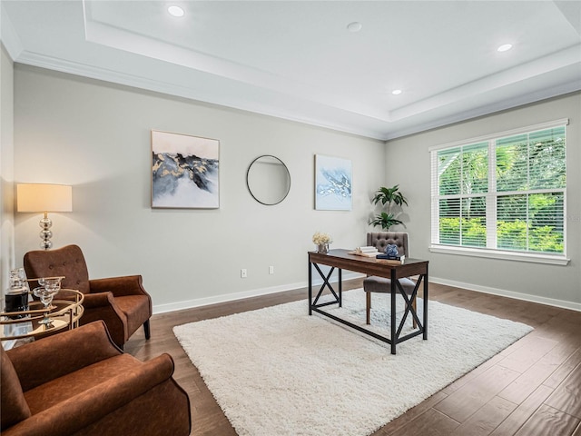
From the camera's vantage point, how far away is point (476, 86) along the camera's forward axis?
3879mm

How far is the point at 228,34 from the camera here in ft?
9.27

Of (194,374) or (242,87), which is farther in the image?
(242,87)

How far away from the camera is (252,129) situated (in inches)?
165

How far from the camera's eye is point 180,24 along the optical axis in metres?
2.68

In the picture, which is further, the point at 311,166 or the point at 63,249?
the point at 311,166

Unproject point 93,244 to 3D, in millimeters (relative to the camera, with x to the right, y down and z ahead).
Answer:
(-2116, 288, 3145)

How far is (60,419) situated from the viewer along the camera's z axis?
0.95m

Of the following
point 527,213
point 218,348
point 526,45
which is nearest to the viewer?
point 218,348

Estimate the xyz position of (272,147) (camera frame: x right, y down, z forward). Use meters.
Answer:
(-0.27, -1.05, 4.38)

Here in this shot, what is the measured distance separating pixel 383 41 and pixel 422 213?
3.19 m

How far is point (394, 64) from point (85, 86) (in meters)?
3.43

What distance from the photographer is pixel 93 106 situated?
3146 mm

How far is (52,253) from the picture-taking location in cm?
249

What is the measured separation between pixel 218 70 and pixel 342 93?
1.81 metres

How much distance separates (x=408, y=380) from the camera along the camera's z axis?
6.78ft

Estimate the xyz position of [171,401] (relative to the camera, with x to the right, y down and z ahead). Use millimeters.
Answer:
(-512, 788, 1252)

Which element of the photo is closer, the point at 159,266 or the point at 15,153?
the point at 15,153

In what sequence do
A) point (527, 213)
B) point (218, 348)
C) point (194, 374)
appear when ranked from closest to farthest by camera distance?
point (194, 374)
point (218, 348)
point (527, 213)

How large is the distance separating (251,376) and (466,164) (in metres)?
4.49

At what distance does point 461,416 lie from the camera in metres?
1.72

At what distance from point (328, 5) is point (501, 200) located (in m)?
3.65

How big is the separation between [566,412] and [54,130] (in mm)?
4693
